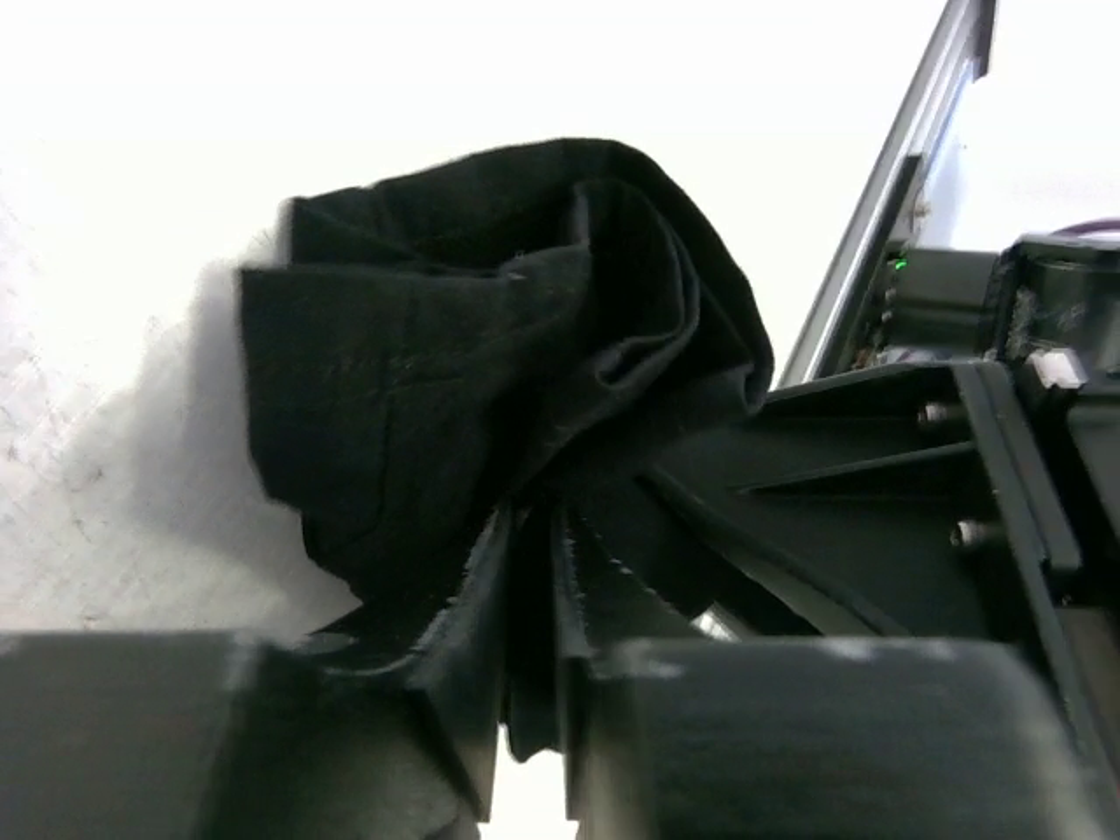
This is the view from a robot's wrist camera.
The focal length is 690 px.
Input: is the black cloth @ column 496, row 324 over 2 inches wide
A: No
B: Yes
Output: B
Input: Measure longest side of the black cloth @ column 496, row 324. Use inches. No need to be exact.
Output: 4 inches.
